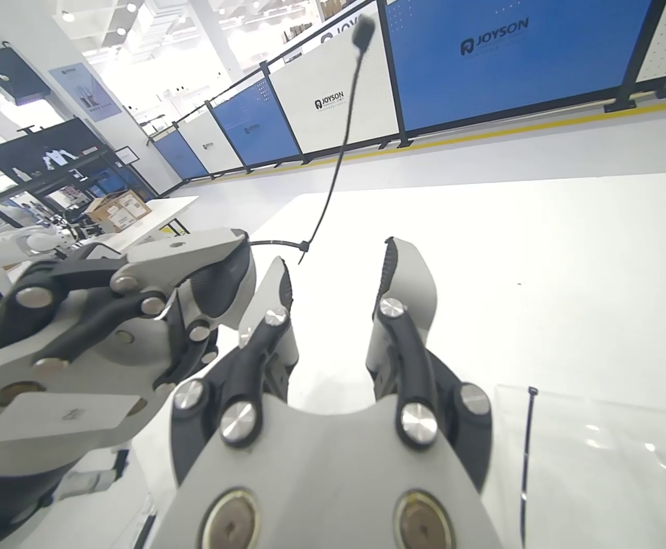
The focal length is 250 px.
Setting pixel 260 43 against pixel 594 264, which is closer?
pixel 594 264

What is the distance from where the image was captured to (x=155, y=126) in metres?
4.052

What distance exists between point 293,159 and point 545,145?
2.462m

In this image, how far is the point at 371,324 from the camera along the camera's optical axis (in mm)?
290

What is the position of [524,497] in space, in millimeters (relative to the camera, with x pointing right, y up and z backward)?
(123, -156, -154)

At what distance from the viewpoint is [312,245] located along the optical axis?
457mm

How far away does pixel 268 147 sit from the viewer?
3025 millimetres

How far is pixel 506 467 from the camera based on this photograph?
0.547 ft

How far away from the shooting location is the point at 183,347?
13.2 centimetres

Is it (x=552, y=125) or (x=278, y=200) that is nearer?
(x=552, y=125)

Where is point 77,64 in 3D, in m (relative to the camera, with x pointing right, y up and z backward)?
(-3.621, 2.748, -3.166)

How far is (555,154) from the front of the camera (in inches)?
53.91

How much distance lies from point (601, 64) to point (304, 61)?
214.4 cm

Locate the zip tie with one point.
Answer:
(338, 170)

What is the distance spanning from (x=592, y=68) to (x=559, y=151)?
0.617 metres

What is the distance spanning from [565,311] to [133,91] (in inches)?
239.77

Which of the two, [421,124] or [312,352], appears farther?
[421,124]

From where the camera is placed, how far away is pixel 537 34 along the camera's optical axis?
144.5 centimetres
